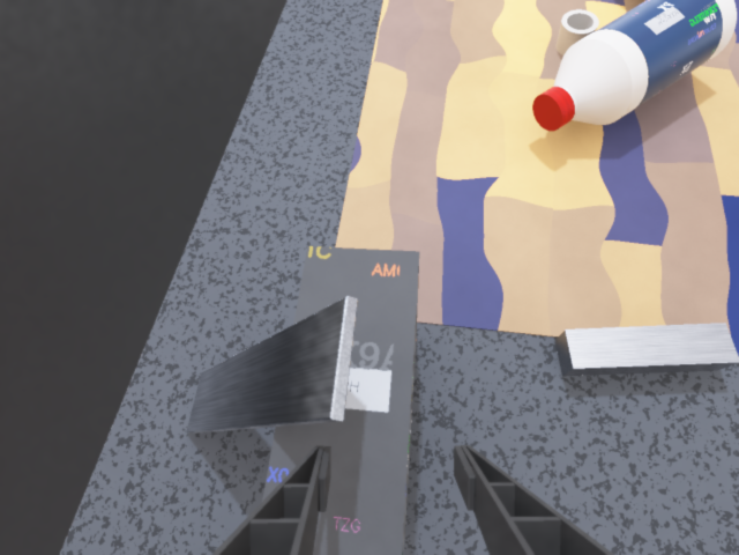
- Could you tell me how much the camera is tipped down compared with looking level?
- 65°
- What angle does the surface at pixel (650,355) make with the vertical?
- 90°
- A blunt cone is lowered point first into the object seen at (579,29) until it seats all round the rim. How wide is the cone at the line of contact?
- 2.3 centimeters
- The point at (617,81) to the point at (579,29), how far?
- 12.3 centimeters
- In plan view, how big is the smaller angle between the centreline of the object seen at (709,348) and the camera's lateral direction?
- 1°
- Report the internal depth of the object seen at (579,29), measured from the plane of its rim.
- 2.1 centimeters
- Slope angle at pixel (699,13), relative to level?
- 24°
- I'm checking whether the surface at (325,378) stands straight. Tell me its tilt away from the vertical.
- 38°
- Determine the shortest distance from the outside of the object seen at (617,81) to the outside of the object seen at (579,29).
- 1.7 centimeters
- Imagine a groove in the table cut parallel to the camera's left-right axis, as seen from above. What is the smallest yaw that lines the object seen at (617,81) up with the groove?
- 34°
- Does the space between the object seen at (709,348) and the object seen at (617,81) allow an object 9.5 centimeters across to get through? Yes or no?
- yes
